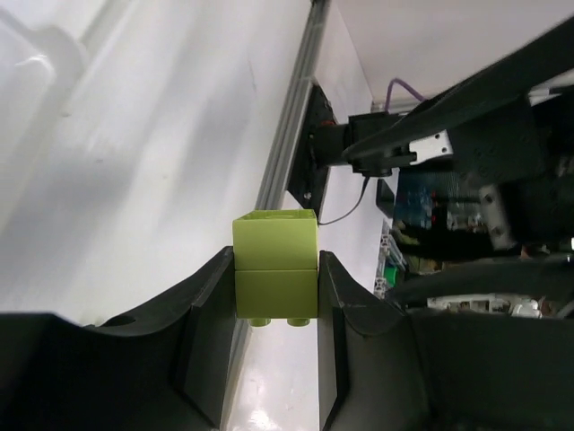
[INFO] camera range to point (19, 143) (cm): 21.1
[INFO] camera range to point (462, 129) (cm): 19.7
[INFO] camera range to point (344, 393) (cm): 6.1
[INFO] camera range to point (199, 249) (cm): 35.2
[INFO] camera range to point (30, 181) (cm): 21.9
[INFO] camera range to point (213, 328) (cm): 10.1
